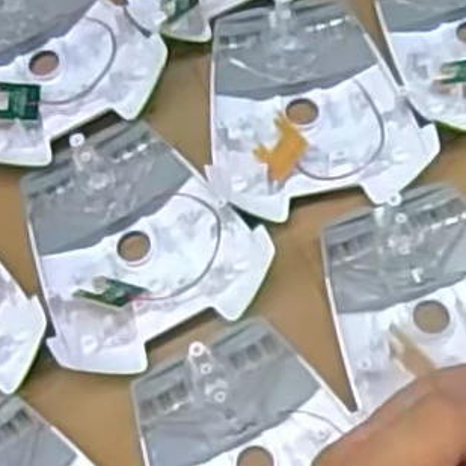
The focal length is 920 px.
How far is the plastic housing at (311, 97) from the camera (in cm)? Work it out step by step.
Edges: (209, 128), (437, 130)
Physical size: about 10.6 cm
Apparent size = sqrt((437 - 209)^2 + (130 - 128)^2) = 228 px
Distance = focal length * physical size / apparent size = 920 * 10.6 / 228 = 42.8 cm
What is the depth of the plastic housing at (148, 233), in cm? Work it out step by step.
Edges: (140, 121), (140, 373)
Physical size: about 11.4 cm
Apparent size = 373 - 121 = 252 px
Distance = focal length * physical size / apparent size = 920 * 11.4 / 252 = 41.6 cm
